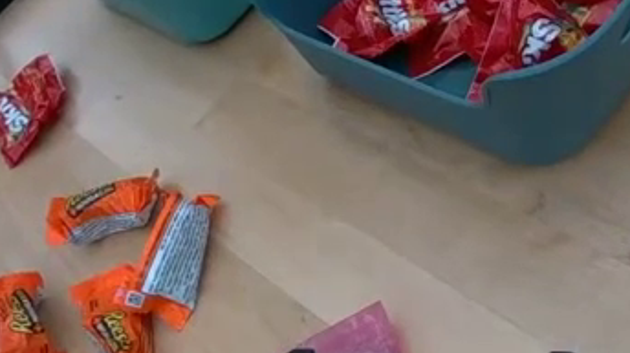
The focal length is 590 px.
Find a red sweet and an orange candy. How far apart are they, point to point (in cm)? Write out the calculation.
Red sweet: at (28, 105), depth ≈ 42.1 cm
Orange candy: at (116, 328), depth ≈ 29.8 cm
Offset in the image plane ≈ 18.9 cm
Depth offset = 42.1 - 29.8 = 12.3 cm
Total distance = sqrt(offset in the image plane^2 + depth offset^2) = sqrt(18.9^2 + 12.3^2) = 22.5 cm
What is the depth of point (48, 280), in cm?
35.6
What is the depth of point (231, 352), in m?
0.291
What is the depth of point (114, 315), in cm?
30.2
